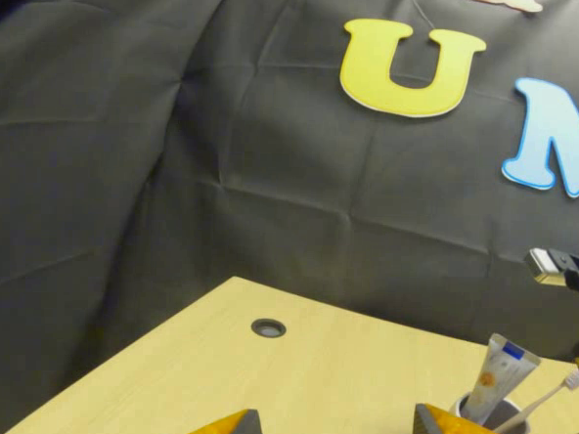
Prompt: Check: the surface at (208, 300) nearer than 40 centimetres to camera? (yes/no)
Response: no

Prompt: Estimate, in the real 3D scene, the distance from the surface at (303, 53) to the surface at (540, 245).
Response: 824 millimetres

